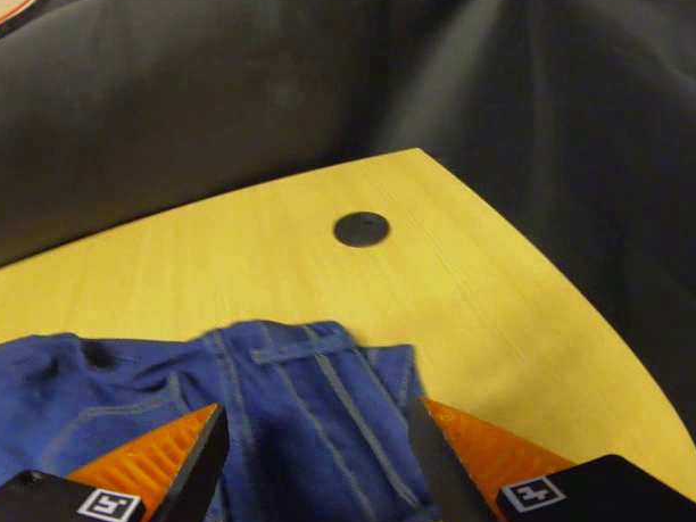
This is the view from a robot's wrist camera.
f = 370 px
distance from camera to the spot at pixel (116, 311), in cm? 30.3 centimeters
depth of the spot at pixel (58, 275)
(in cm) 34.8 centimeters
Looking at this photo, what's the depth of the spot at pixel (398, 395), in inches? 8.7 inches
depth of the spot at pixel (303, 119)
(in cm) 44.4 centimeters
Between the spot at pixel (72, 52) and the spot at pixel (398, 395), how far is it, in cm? 48.7 centimeters
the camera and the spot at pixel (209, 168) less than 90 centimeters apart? Yes
